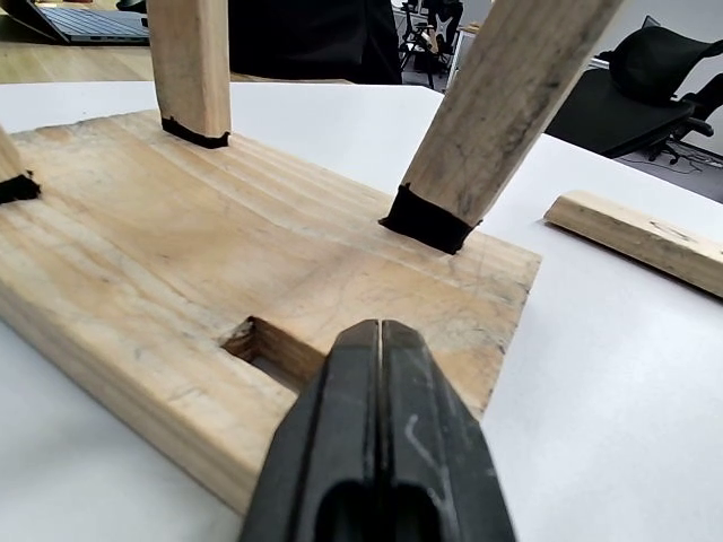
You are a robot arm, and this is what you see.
Of pixel (258, 181) and the pale wooden slotted seat board near (148, 237), which has the smaller depth?
1: the pale wooden slotted seat board near (148, 237) 2: pixel (258, 181)
-> 1
How long would a straight line from the pale wooden slotted seat board near (148, 237) to pixel (32, 304) be? Measure in centimeters. Round it.
-> 4 centimeters
Which one is closer up, pixel (269, 262) or pixel (32, 304)?
1: pixel (269, 262) 2: pixel (32, 304)
-> 2
Please compare pixel (66, 391) and pixel (390, 228) and say which is nearer to the camera.
1: pixel (390, 228) 2: pixel (66, 391)
-> 2
How far from the camera would you say pixel (228, 338) is?
1: 5 centimeters 2: 9 centimeters
-> 2
Estimate the distance between the camera and pixel (88, 315).
1: 9 centimeters 2: 5 centimeters
-> 1
So how far is pixel (258, 181) from pixel (228, 338)?
1: 19 centimeters 2: 10 centimeters
-> 2
